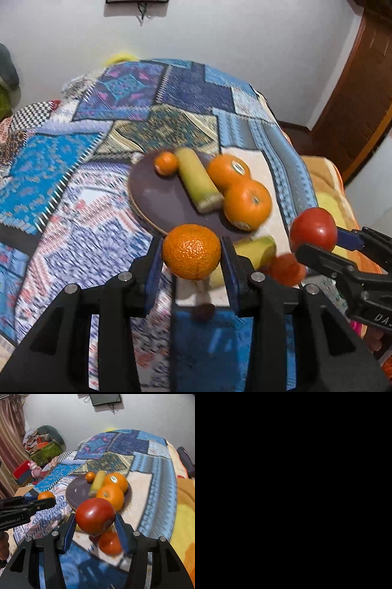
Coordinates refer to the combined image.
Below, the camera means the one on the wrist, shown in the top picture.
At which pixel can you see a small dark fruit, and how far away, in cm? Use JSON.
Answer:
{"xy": [203, 312], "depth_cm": 15.7}

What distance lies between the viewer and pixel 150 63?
466mm

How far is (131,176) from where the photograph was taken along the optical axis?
9.16 inches

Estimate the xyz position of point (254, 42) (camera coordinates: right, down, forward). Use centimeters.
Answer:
(46.5, -119.6, 102.1)

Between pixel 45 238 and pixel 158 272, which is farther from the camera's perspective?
pixel 45 238

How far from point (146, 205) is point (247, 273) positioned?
0.530ft

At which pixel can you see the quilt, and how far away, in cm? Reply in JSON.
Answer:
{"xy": [42, 193], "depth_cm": 20.1}

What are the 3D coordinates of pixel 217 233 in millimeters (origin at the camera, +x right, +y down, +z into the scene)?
(27, 45, 225)

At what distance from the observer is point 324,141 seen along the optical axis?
1.684 metres

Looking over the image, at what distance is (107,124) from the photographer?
1.152ft

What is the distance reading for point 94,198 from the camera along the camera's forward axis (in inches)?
8.53

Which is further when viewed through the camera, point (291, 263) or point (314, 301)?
point (291, 263)

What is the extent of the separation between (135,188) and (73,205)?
0.090m

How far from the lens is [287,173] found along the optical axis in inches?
12.66

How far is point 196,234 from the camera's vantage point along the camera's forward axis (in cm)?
10.8

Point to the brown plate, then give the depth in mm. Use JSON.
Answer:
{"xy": [159, 202], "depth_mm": 234}

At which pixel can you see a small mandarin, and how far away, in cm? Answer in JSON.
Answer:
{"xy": [165, 163], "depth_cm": 25.7}

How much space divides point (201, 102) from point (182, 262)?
1.434 feet

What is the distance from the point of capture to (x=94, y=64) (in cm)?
89.5

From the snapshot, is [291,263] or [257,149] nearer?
[291,263]

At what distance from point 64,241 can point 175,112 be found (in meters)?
0.333
